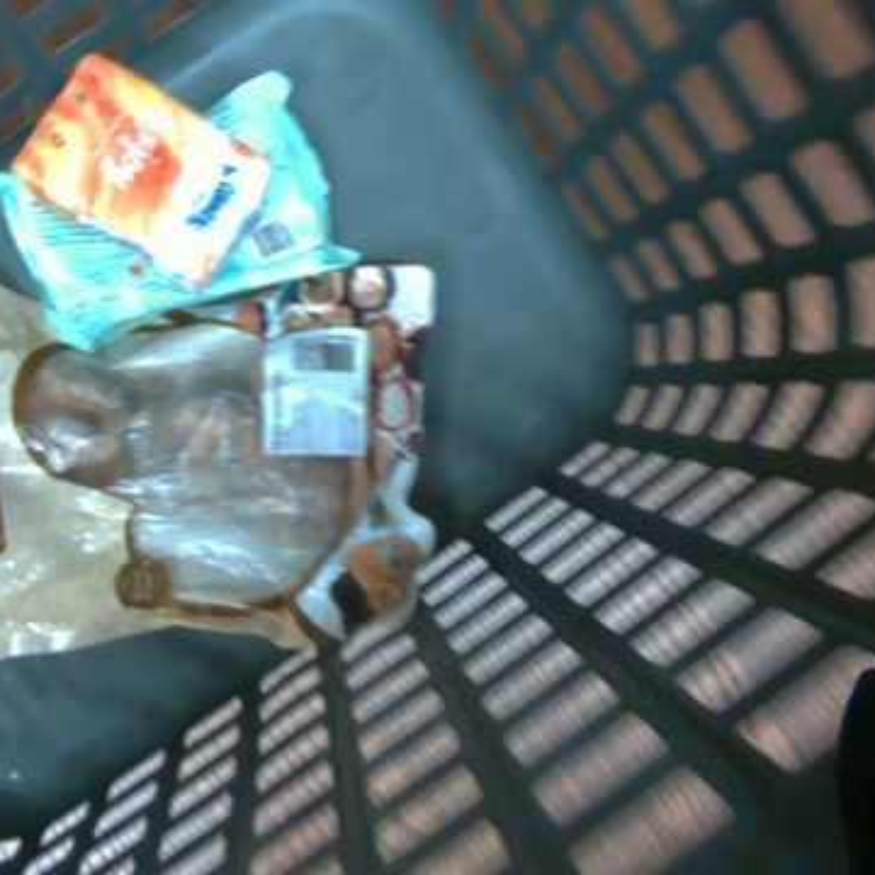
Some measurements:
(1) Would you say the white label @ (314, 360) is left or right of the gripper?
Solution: Left
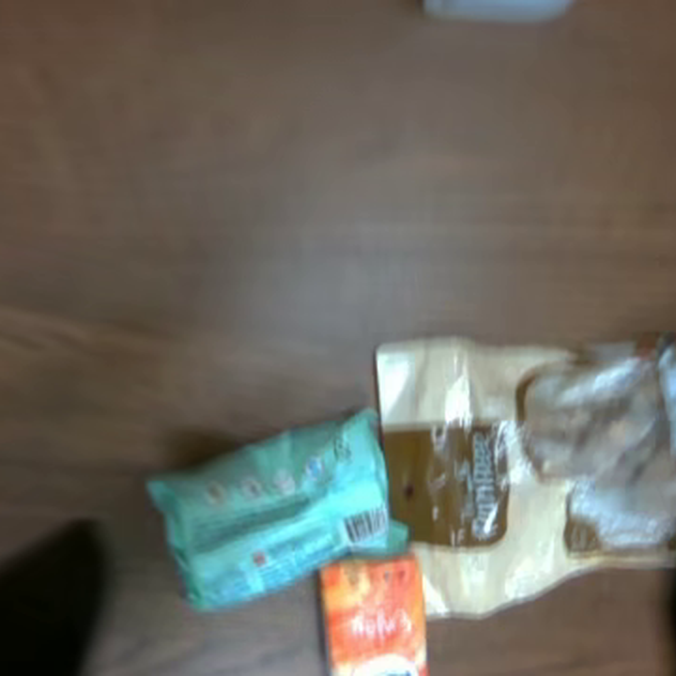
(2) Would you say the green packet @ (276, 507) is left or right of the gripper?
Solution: Left
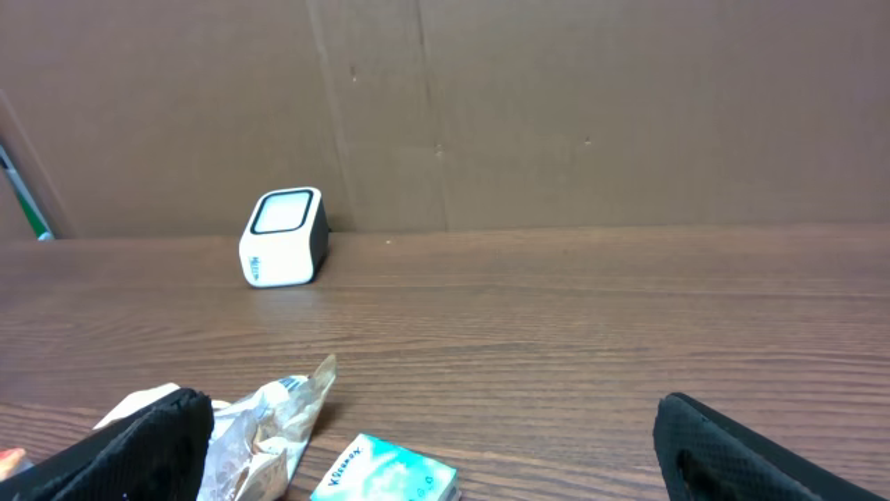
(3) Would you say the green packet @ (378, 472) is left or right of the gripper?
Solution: Left
